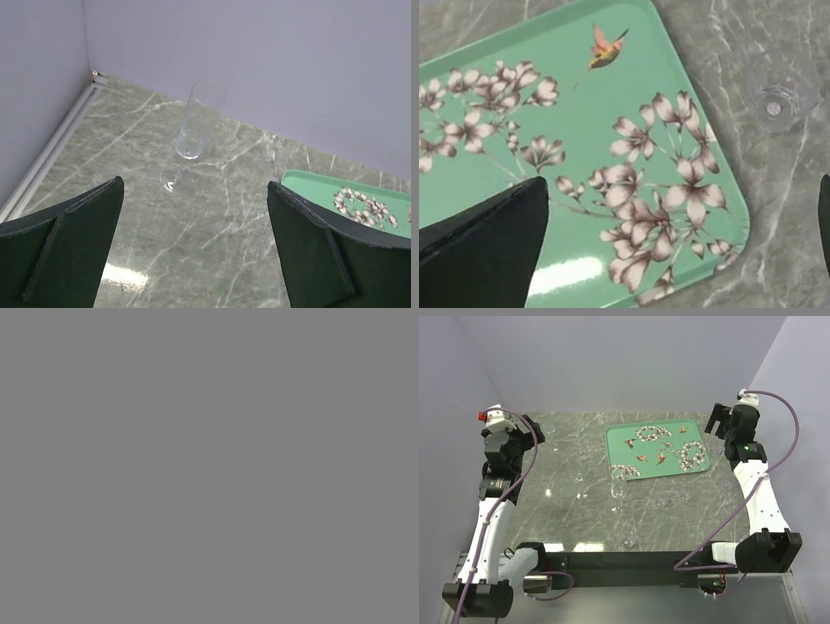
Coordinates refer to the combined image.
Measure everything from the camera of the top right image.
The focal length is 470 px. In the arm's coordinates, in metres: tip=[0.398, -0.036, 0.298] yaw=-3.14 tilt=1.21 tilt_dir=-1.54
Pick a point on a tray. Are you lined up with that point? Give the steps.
Tray: pixel (568, 35)
Spot straight below the gripper: (720, 257)
Gap right in the image ≈ -0.158 m
Gap up in the image ≈ 0.227 m
Image right, in the arm's axes = (cos(yaw), sin(yaw)) = (cos(-3.14), sin(-3.14)) = (-1.000, -0.002)
Image up, in the arm's axes = (-sin(yaw), cos(yaw)) = (0.002, -1.000)
Move = gap right × image right + gap up × image up = -0.158 × (-1.000, -0.002) + 0.227 × (0.002, -1.000) = (0.158, -0.227) m
Goal = tip + move = (0.398, -0.036) + (0.158, -0.227) = (0.556, -0.263) m
Distance to move = √(0.158² + (-0.227)²) = 0.277 m
Lined up (within 0.02 m)? 0.277 ≥ 0.02, so no
